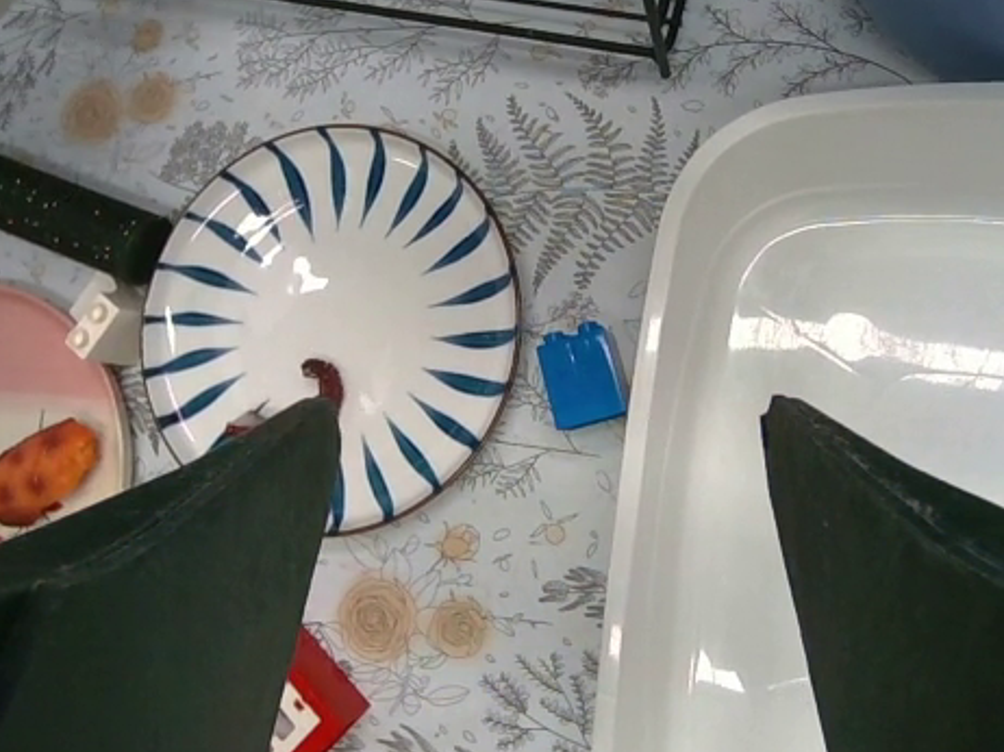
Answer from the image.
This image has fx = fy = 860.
How much jaw opening does the blue block require (cm)? The blue block is approximately 3.2 centimeters in width.
Which is closer to the camera if you compare the blue block and the plate located at 346,248? Of the blue block and the plate located at 346,248, nearest the camera position is the blue block.
How much distance lies between the plate located at 346,248 and the blue block located at 583,374, point to point (cm)? The actual distance between the plate located at 346,248 and the blue block located at 583,374 is close to 14.5 centimeters.
